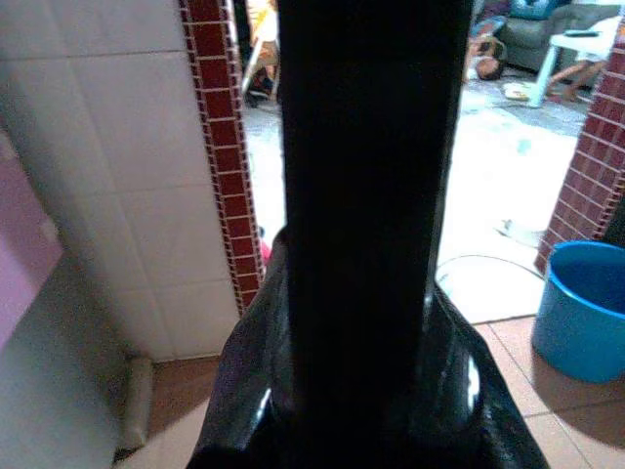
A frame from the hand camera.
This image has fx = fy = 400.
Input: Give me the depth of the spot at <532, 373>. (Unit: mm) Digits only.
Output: 963
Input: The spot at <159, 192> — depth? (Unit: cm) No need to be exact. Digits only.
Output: 77
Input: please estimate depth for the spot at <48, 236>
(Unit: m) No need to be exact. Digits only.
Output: 0.64
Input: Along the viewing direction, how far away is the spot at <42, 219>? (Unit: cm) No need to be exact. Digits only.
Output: 64
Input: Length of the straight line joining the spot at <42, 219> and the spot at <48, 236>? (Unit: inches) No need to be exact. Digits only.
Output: 1
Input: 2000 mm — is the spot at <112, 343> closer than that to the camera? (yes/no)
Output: Yes
